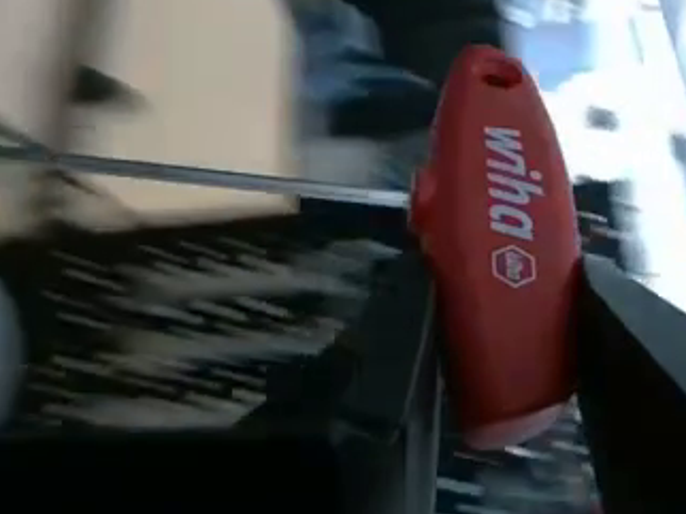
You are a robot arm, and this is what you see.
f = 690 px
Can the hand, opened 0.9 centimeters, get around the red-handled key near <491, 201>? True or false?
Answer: false
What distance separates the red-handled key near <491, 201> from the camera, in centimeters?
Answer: 10.3 centimeters.
